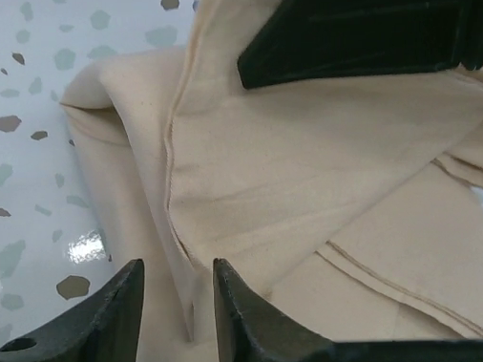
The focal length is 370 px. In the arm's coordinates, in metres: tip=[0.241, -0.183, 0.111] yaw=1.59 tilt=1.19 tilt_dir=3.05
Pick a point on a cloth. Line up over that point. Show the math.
Cloth: pixel (304, 181)
Going straight down, the gripper lands at: (156, 281)
Error right in the image ≈ 0.073 m
Error up in the image ≈ 0.052 m
Image right, in the arm's axes = (cos(yaw), sin(yaw)) = (cos(1.59), sin(1.59)) = (-0.019, 1.000)
Image up, in the arm's axes = (-sin(yaw), cos(yaw)) = (-1.000, -0.019)
Move = error right × image right + error up × image up = 0.073 × (-0.019, 1.000) + 0.052 × (-1.000, -0.019) = (-0.053, 0.072) m
Goal = tip + move = (0.241, -0.183) + (-0.053, 0.072) = (0.188, -0.111) m
Length of the move = √((-0.053)² + 0.072²) = 0.089 m
Lined up before the move (within 0.02 m)? 0.089 ≥ 0.02, so no
